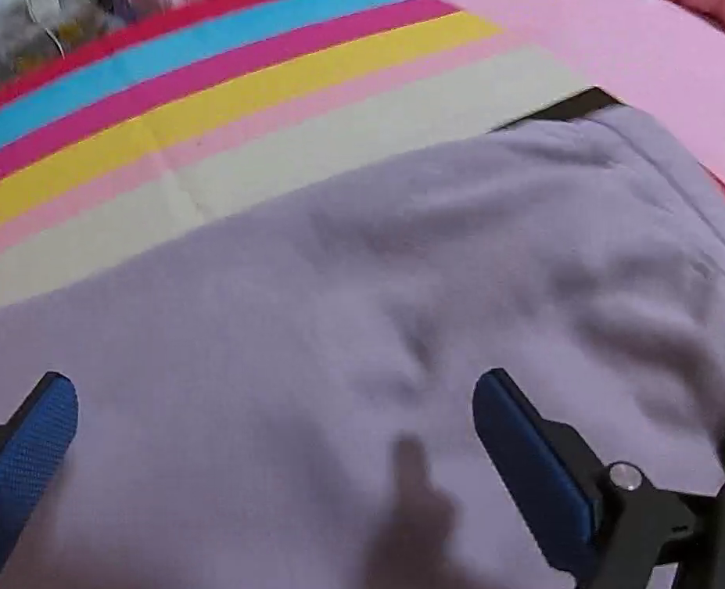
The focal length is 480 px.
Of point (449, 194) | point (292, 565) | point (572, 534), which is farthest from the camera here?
point (449, 194)

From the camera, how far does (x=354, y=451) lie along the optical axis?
5.43 inches

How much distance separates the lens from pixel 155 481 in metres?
0.13

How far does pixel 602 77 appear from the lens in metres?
0.42

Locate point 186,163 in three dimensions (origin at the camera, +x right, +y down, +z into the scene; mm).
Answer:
(-93, -70, 238)

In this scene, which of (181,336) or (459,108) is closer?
(181,336)

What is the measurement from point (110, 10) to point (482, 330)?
115.3 cm

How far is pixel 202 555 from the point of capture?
0.12 metres

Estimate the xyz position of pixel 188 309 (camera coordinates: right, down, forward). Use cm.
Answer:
(-6.2, 0.6, 16.5)

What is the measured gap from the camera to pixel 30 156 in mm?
245

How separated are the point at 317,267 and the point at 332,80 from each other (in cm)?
16.1

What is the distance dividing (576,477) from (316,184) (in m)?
0.15

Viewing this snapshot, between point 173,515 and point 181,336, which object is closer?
point 173,515

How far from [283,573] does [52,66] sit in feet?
1.34

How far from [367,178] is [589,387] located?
117 mm

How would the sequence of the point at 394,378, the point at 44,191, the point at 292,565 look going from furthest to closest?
the point at 44,191
the point at 394,378
the point at 292,565

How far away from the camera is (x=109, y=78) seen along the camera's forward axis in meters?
0.29

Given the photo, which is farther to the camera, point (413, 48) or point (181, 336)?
point (413, 48)

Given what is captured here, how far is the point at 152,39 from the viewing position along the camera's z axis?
320 millimetres

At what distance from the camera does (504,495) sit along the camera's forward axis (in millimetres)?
130

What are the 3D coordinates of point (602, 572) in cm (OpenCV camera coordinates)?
(3.8, 4.2, 5.7)

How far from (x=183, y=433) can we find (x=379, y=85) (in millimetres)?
227

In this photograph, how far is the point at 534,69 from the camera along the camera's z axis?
288 mm
